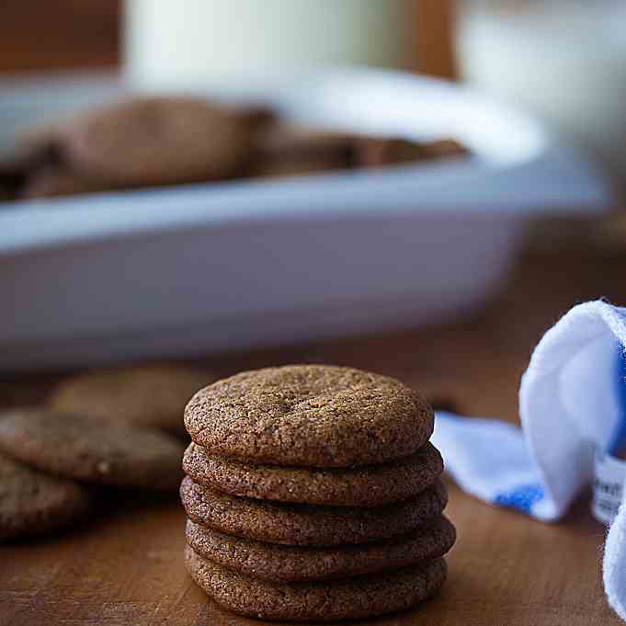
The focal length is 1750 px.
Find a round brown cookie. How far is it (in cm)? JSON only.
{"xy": [307, 517], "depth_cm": 42.8}
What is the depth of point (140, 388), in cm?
59.9
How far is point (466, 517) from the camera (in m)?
0.515
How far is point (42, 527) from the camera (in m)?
0.492
